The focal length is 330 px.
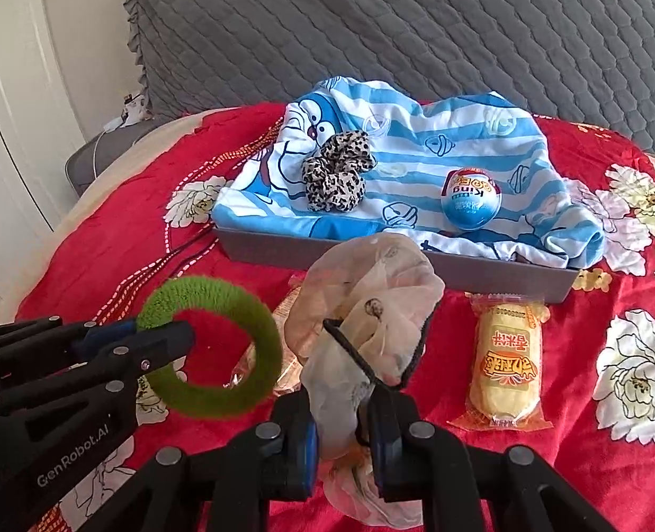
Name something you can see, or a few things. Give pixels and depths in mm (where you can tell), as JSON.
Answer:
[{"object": "green ring", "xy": [265, 353]}, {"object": "yellow wrapped snack", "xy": [508, 363], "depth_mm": 157}, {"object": "sheer beige scrunchie", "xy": [380, 274], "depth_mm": 102}]

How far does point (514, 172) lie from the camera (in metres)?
0.30

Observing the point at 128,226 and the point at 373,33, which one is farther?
the point at 373,33

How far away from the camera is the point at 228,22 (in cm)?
53.5

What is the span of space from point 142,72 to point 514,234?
947mm

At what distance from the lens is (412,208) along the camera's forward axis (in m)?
0.30

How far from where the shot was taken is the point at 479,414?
0.501 feet

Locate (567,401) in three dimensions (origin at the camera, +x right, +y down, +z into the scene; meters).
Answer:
(0.148, 0.083, 0.148)

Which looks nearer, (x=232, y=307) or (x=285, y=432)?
(x=285, y=432)

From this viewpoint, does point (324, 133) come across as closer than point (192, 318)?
No

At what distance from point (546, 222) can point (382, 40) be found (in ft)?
1.63

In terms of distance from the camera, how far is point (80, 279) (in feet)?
0.99

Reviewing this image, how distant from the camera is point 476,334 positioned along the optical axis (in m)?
0.19

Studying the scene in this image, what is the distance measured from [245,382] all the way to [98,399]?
94mm

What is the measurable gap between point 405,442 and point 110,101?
151.1 centimetres

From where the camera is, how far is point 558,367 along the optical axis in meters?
0.17

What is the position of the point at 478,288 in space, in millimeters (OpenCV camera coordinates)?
(111, 16, 222)

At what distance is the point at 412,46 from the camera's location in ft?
1.62
